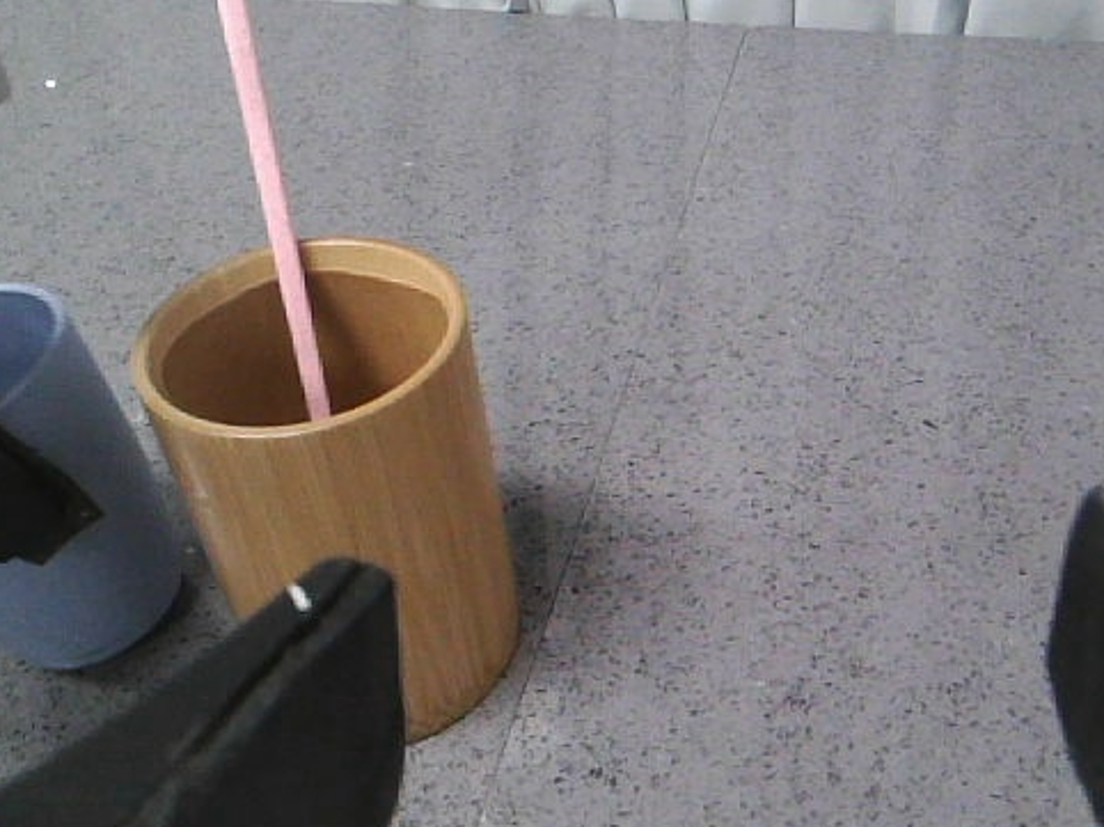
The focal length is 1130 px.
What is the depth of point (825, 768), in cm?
33.1
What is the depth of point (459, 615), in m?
0.322
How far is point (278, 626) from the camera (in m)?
0.096
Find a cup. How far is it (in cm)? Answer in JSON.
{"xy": [385, 484], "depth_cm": 27.8}
